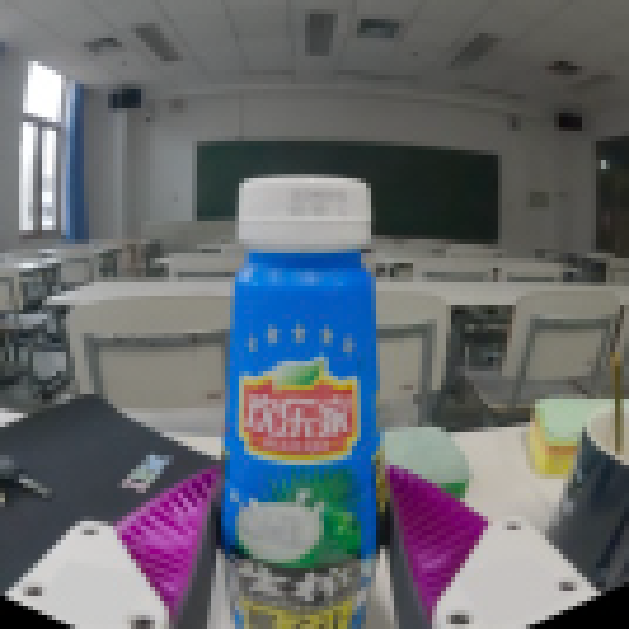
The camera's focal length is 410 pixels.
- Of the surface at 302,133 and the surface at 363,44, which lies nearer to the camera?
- the surface at 363,44
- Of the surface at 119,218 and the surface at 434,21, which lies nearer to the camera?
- the surface at 434,21
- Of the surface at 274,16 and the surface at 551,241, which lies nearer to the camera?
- the surface at 274,16
